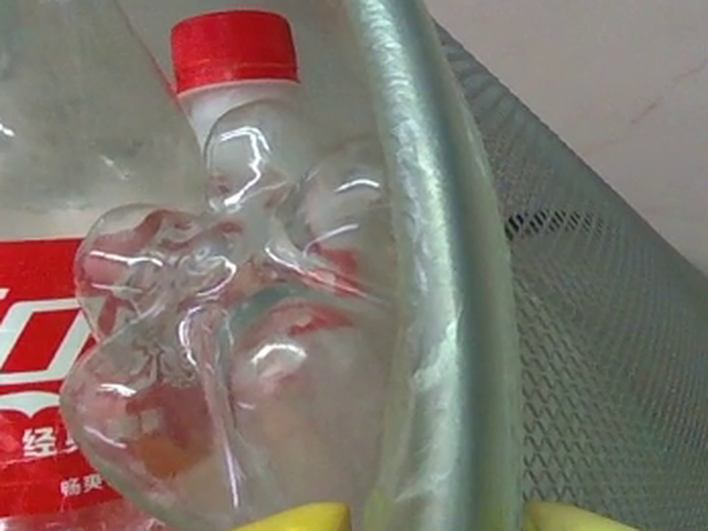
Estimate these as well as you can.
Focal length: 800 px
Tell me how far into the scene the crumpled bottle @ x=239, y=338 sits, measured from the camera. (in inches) 6 inches.
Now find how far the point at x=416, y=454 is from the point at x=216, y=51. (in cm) 11 centimeters.
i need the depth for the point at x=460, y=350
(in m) 0.08 meters.
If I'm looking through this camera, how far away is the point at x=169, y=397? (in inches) 6 inches.
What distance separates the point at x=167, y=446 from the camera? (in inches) 6 inches.
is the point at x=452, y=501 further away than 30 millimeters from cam Yes.
